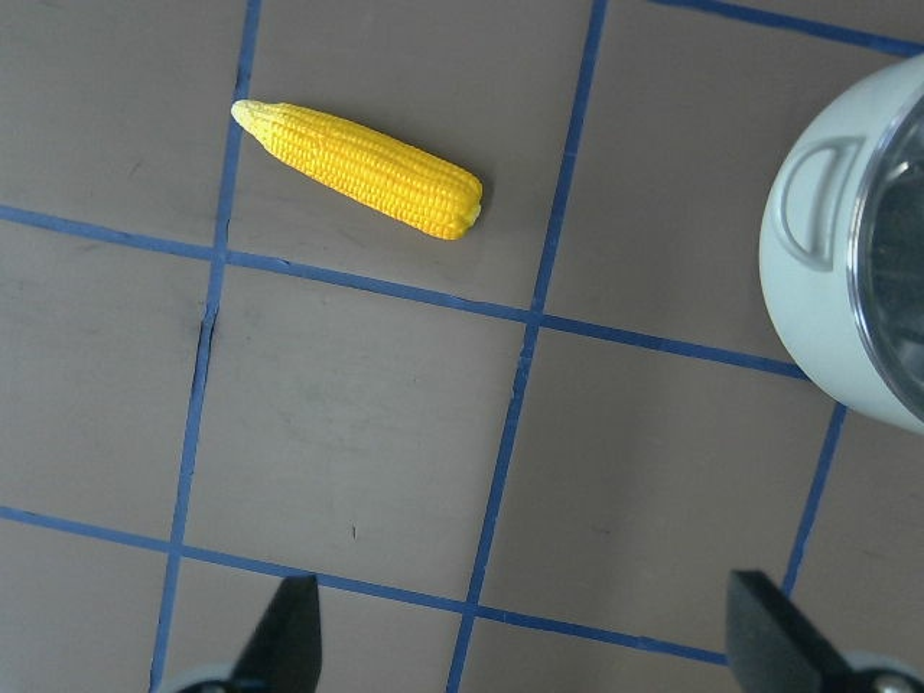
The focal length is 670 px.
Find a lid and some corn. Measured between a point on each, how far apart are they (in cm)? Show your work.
Lid: pixel (897, 227), depth ≈ 44.5 cm
Corn: pixel (386, 173), depth ≈ 44.2 cm
Offset in the image plane ≈ 34.3 cm
Depth offset = 44.5 - 44.2 = 0.3 cm
Distance = √(offset in the image plane² + depth offset²) = √(34.3² + 0.3²) = 34.3 cm
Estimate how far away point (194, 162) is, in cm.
48.8
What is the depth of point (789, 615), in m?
0.123
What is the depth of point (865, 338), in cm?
36.4
